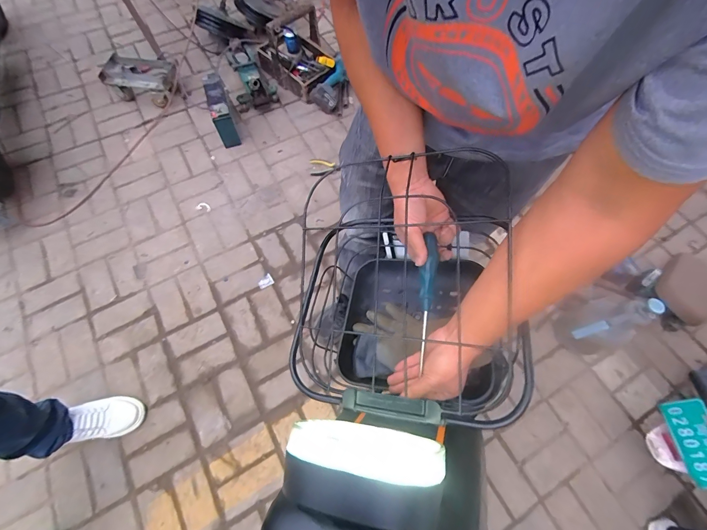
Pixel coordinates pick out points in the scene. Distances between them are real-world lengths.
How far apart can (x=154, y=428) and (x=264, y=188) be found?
0.888m

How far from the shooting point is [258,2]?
1.625 m

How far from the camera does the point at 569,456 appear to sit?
969mm

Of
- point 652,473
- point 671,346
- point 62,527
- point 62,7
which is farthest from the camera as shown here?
point 62,7

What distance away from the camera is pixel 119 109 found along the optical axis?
139.8 centimetres

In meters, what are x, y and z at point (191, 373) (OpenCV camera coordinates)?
(-0.515, 0.346, 1.027)

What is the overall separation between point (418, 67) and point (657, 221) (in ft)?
0.830

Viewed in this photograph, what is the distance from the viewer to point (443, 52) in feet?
0.890

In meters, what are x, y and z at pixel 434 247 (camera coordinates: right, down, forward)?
(0.122, -0.026, 0.482)

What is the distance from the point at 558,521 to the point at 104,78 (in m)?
2.267

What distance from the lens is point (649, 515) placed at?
35.86 inches

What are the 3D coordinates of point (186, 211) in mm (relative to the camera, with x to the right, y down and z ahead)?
(-646, -208, 1247)

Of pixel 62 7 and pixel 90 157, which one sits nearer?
pixel 90 157

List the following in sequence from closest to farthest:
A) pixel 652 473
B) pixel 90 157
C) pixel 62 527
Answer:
pixel 62 527 < pixel 652 473 < pixel 90 157

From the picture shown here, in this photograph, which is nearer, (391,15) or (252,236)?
(391,15)

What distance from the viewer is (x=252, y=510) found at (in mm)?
891

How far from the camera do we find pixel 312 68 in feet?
4.961

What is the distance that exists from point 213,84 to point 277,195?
0.522m

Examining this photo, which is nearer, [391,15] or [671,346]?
[391,15]

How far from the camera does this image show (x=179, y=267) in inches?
45.48

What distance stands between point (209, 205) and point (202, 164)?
0.220 metres

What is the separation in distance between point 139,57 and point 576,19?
1917mm

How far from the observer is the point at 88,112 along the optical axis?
1.380 m
